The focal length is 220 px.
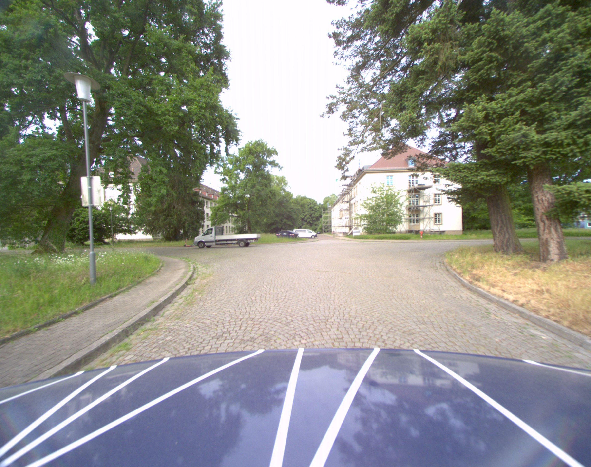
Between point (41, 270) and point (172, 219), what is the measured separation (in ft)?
94.6

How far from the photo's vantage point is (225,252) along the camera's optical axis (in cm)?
1908

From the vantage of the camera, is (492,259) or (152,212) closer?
(492,259)

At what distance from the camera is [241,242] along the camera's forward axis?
23596 mm

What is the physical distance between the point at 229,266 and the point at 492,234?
37.1 feet

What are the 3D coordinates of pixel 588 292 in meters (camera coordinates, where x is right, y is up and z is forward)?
(6.19, -1.24, 4.56)

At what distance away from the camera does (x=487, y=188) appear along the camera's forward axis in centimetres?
665

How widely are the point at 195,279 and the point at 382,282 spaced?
6766 mm

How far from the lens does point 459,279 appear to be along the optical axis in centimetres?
704

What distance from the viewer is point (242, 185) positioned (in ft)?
152

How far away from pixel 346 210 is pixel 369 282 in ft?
174

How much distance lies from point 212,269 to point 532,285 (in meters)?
11.0

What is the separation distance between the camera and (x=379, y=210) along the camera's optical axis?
34188 millimetres

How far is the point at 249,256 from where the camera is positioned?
51.2 feet

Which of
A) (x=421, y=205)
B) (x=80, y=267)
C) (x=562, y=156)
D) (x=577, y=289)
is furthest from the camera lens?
(x=421, y=205)

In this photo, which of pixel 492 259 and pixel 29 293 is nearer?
pixel 29 293

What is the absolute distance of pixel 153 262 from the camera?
1072cm

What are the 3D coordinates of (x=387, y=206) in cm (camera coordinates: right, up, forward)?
(1393, 404, 3385)

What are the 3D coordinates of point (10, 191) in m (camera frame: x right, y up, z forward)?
(-14.39, 2.12, 11.78)

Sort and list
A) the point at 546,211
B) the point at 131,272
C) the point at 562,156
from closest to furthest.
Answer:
the point at 562,156, the point at 546,211, the point at 131,272

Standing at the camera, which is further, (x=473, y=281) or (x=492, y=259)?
(x=492, y=259)

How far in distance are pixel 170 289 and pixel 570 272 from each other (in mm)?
11033

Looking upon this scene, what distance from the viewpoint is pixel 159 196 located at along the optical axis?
1381 centimetres
